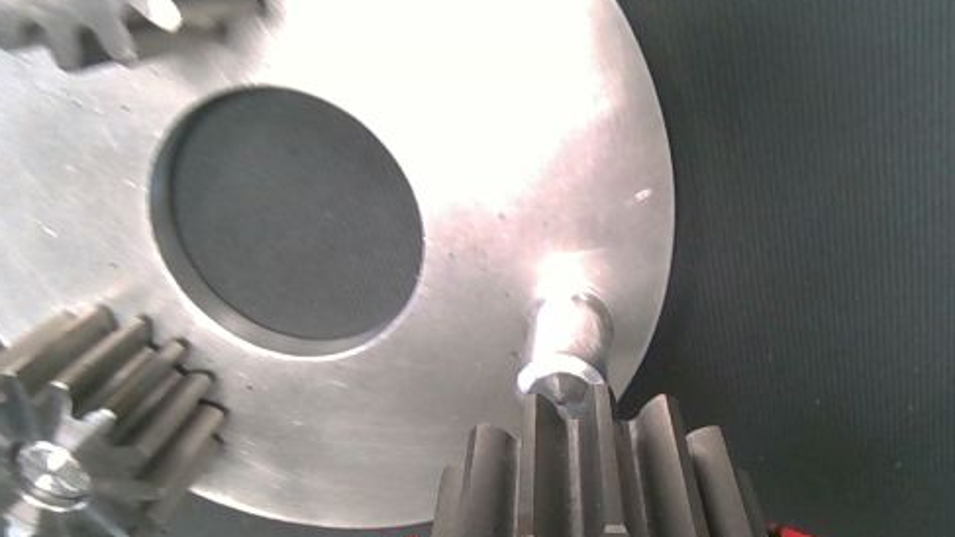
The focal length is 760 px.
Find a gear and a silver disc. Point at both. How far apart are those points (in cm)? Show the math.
Gear: at (79, 432), depth ≈ 12.4 cm
Silver disc: at (450, 18), depth ≈ 11.3 cm
Offset across the image ≈ 8.9 cm
Depth offset = 12.4 - 11.3 = 1.1 cm
Straight-line distance = sqrt(offset across the image^2 + depth offset^2) = sqrt(8.9^2 + 1.1^2) = 9.0 cm
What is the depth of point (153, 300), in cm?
14.0
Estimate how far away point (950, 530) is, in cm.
16.0
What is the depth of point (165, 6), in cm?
9.0
